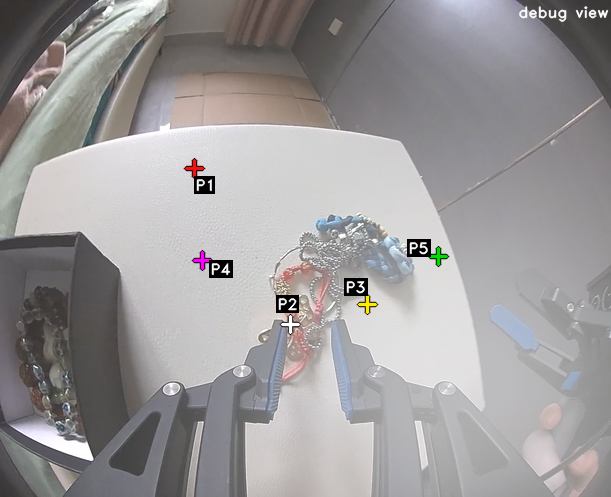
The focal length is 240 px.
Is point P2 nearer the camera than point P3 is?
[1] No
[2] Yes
2
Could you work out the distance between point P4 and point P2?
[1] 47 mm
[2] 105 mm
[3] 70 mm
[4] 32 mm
3
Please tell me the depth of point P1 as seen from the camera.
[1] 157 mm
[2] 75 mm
1
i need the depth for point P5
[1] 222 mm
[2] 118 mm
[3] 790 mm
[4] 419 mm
1
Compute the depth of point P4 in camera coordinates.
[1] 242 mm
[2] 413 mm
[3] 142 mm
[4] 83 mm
3
